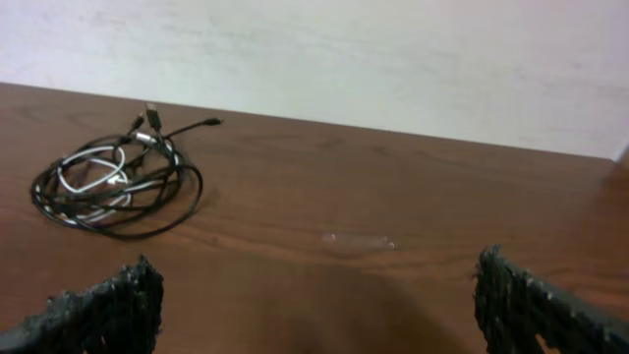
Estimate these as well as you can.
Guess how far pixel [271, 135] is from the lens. 0.560 m.
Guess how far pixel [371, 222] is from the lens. 0.389 m.
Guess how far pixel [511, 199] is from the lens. 0.448 m.
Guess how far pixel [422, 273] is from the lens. 0.329 m.
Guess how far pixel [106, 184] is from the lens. 0.407 m.
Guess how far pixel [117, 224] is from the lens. 0.356 m.
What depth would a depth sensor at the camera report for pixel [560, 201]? 0.454 m.
